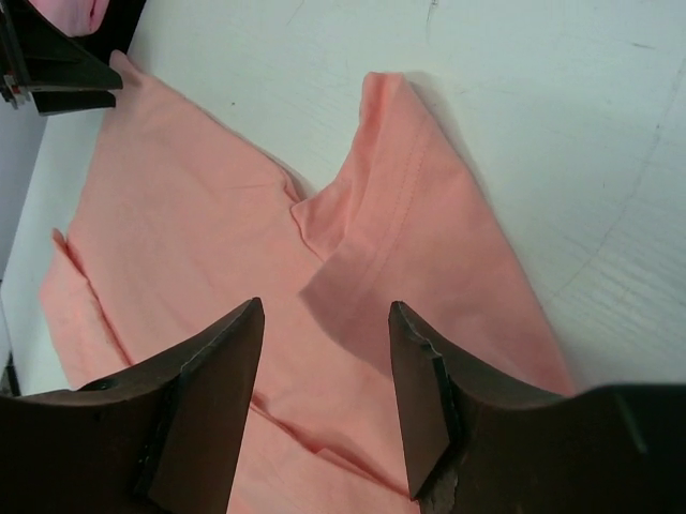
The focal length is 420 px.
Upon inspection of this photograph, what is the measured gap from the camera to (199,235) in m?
0.334

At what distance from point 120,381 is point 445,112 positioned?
0.186m

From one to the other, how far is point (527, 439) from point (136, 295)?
0.410 metres

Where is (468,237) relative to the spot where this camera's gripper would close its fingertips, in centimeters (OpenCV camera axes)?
(6.4, -2.9, 4.2)

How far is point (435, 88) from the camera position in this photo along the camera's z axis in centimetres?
21.2

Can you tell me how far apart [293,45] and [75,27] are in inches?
13.46

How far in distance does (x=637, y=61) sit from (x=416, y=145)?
9.3cm

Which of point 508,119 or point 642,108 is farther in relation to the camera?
point 508,119

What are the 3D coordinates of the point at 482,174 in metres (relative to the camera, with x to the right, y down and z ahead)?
(0.064, -0.041, 0.191)

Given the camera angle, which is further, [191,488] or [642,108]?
[642,108]

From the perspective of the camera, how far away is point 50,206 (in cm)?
60.8

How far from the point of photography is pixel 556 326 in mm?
165

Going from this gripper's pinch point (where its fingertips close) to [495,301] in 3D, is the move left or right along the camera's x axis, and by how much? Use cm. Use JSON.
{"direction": "right", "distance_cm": 7.2}

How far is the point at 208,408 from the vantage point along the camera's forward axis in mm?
87

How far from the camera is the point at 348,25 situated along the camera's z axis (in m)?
0.256

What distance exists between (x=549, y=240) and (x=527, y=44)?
0.089 meters

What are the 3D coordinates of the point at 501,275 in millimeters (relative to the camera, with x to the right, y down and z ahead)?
(68, 5, 181)

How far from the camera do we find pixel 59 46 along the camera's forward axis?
0.378 m

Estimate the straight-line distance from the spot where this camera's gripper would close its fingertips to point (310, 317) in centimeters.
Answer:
10.2

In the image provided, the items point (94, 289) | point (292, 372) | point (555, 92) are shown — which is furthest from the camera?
point (94, 289)

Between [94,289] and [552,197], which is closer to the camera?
[552,197]

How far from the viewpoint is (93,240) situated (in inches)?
18.89

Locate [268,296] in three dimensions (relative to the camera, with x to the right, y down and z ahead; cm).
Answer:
(-4.9, 2.1, 27.5)

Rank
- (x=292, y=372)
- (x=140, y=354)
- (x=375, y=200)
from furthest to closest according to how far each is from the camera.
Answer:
(x=140, y=354)
(x=292, y=372)
(x=375, y=200)

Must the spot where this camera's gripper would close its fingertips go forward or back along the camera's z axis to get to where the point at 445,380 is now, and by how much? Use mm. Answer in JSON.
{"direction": "back", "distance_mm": 68}

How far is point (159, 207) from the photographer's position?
384 millimetres
